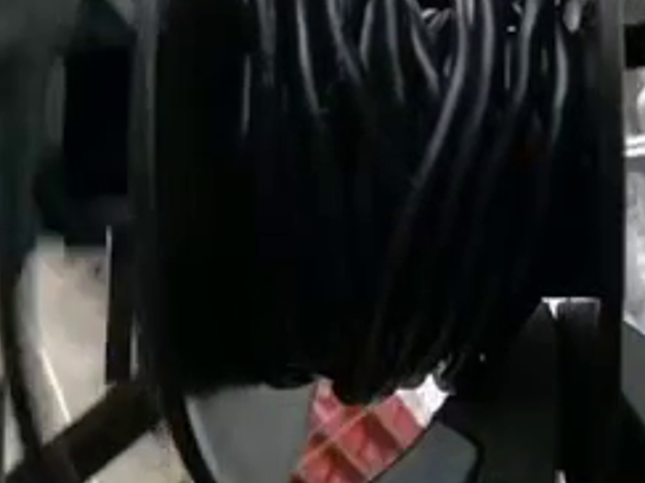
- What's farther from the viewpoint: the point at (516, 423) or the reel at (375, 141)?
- the reel at (375, 141)
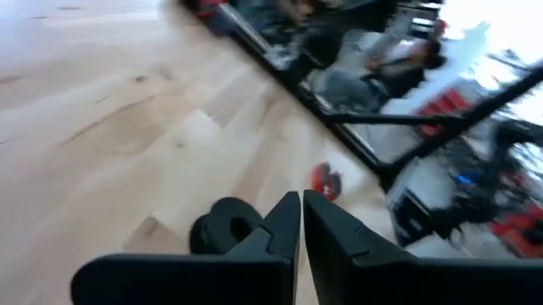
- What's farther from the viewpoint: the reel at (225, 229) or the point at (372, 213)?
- the point at (372, 213)
